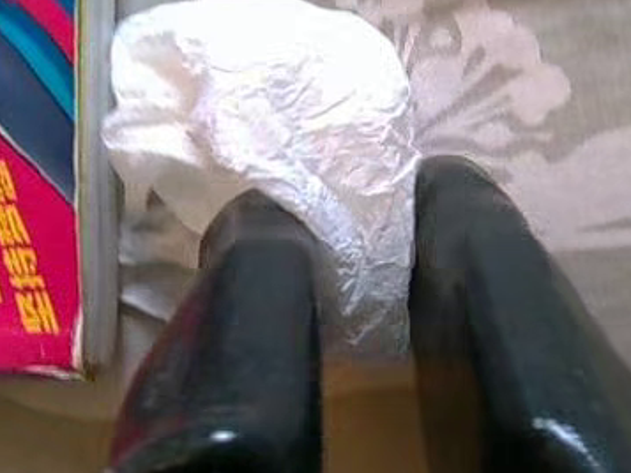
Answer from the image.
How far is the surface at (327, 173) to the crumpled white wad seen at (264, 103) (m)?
0.014 metres
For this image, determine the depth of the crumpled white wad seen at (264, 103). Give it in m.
0.096 metres
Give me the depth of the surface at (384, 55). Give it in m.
0.098 metres
